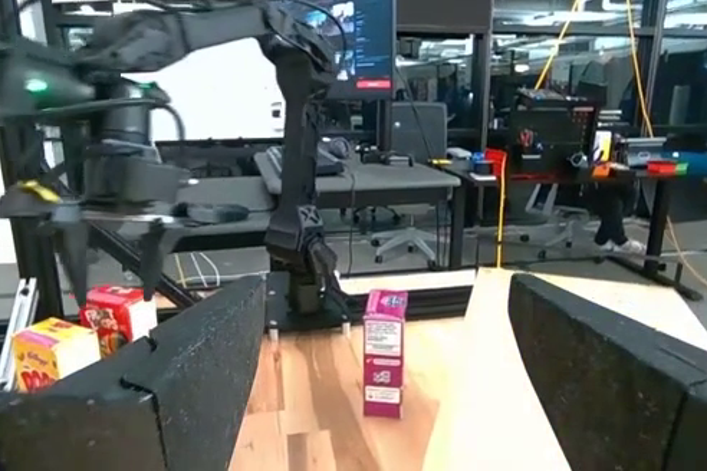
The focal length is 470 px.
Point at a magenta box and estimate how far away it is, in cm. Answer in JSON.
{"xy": [385, 312], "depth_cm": 48.9}
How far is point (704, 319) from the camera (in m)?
2.504
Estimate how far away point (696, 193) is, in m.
4.113
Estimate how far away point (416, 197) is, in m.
1.133
